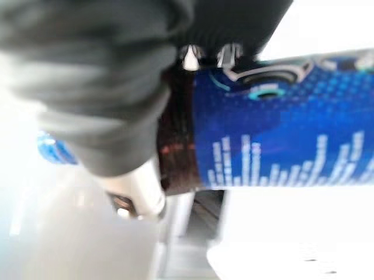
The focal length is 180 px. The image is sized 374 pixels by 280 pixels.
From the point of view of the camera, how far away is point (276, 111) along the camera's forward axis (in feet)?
0.24

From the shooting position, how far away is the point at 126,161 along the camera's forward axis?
0.230ft

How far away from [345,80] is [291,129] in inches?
1.00

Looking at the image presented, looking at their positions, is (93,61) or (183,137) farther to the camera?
(183,137)

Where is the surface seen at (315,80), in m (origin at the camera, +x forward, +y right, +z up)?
(0.070, 0.052, 0.026)

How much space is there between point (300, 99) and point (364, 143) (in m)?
0.03

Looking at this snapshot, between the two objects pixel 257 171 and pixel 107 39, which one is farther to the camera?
pixel 257 171

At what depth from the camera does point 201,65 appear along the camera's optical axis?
0.316ft

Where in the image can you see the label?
(280, 140)

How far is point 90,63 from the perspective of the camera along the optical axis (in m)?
0.04

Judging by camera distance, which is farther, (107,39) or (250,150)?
(250,150)

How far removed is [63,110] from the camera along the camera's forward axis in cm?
5.6

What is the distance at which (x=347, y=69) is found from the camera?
0.224 ft

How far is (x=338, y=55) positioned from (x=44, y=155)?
164 mm

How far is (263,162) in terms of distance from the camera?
7.8 centimetres

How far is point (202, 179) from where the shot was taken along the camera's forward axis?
0.09 m

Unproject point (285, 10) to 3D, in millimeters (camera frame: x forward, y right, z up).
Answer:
(56, 33, 42)

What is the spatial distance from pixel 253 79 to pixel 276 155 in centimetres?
3.2
